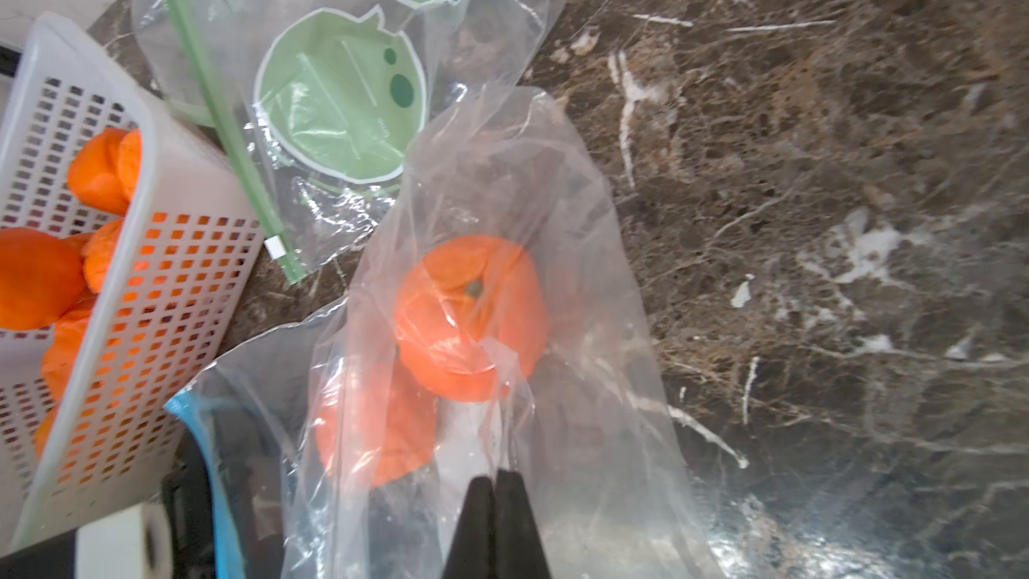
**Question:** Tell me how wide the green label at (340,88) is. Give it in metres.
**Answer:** 0.104 metres

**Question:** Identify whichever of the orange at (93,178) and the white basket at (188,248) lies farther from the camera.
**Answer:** the orange

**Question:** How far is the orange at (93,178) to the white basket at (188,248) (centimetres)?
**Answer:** 16.4 centimetres

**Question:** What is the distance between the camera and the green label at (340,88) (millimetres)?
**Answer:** 237 millimetres

